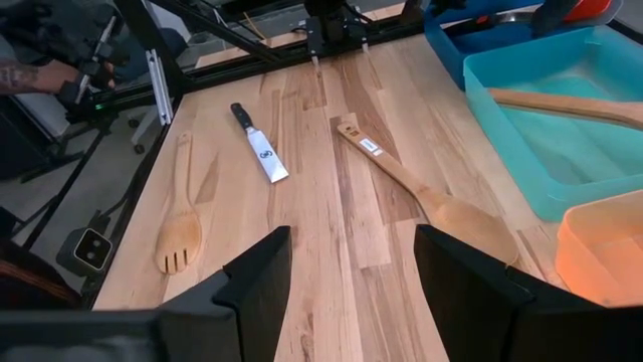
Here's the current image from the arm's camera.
(1) What distance separates the point at (285,38) from the camera?
Solution: Roughly 31.2 inches from the viewpoint.
(2) Taking the point at (545,43) as the reference, how far behind it is the point at (188,64) in depth?
Solution: The point at (188,64) is 13.2 inches farther back.
(3) Does the point at (282,333) fall at a range of less than 9 inches from the camera? Yes or no?
Solution: no
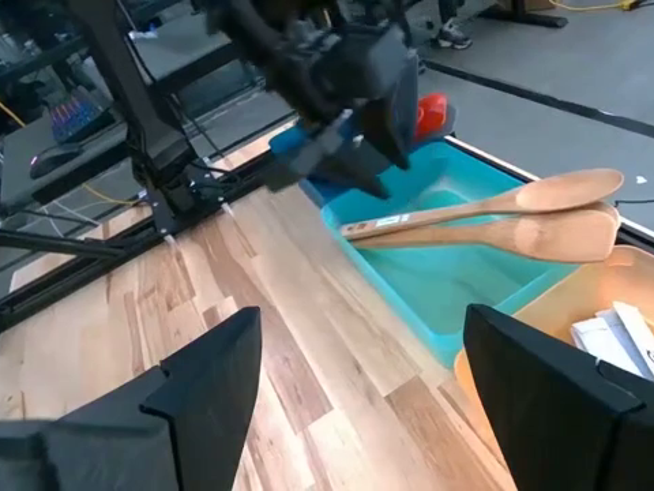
(4) What distance separates the point at (275,49) from the camera?
Solution: Roughly 13.6 inches from the viewpoint.
(5) Taking the point at (300,392) as the reference, how far behind it is the point at (210,225) in depth?
Solution: The point at (210,225) is 11.5 inches farther back.
(6) Does the point at (492,326) fall at a range of less than 3 inches from the camera? Yes or no?
Solution: no
